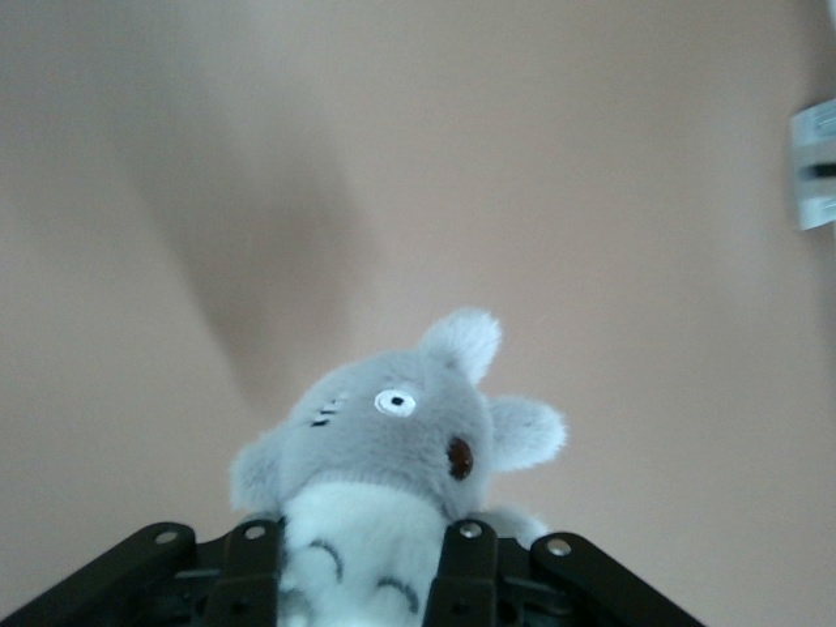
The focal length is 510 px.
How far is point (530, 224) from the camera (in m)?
0.303
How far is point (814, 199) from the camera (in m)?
0.335
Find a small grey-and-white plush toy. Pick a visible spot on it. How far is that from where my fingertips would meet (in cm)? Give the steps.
Where the fingertips would meet: pixel (390, 510), depth: about 16.4 cm
Small grey-and-white plush toy: pixel (392, 482), depth: about 11.5 cm
Ahead = object depth - fingertip depth = 11.5 - 16.4 = -4.9 cm
Right of the fingertips: about 0.4 cm
Down from the fingertips: about -2.5 cm
Distance = sqrt(ahead^2 + right^2 + down^2) = sqrt((-4.9)^2 + 0.4^2 + (-2.5)^2) = 5.5 cm
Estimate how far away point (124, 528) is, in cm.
28.1
